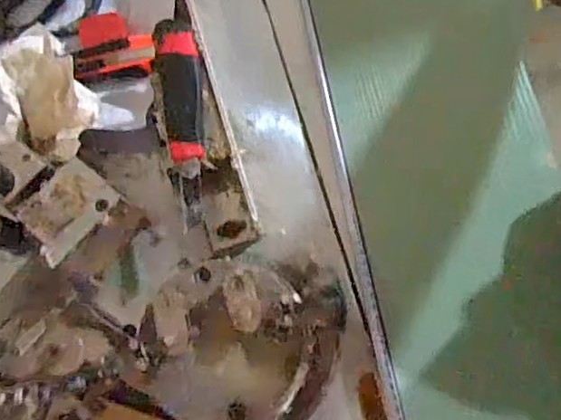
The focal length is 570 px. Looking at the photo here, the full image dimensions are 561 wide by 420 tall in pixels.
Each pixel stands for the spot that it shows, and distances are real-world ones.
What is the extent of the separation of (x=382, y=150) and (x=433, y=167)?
5.4 cm

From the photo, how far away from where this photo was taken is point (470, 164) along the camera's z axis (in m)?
0.57

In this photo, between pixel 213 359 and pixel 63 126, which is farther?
pixel 63 126

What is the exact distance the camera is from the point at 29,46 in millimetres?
537

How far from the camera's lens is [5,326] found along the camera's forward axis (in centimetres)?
49.7

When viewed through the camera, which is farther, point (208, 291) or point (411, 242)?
point (411, 242)

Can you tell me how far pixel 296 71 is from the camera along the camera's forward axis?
60.3 centimetres

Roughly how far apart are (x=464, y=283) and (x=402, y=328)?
2.79 inches

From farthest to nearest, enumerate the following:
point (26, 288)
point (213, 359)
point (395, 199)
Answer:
1. point (395, 199)
2. point (26, 288)
3. point (213, 359)

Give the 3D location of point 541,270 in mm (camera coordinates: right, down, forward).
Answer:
(231, 53, 508)

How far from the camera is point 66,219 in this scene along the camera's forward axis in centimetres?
46.7

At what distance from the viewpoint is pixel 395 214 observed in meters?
0.56

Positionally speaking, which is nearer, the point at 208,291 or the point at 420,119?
the point at 208,291

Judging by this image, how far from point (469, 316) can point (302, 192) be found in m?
0.19

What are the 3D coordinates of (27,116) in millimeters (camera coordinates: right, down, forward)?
(-237, -88, 539)

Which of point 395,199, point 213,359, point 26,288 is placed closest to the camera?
point 213,359

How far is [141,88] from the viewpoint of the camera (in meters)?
0.58

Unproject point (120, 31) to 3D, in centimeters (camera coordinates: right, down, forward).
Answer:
(-16.4, -18.4, 58.9)

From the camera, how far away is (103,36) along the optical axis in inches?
23.52

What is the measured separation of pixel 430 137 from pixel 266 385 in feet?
1.01

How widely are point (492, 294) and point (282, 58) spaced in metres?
0.32

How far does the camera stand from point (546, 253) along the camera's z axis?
0.51 m

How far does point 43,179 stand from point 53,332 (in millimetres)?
149
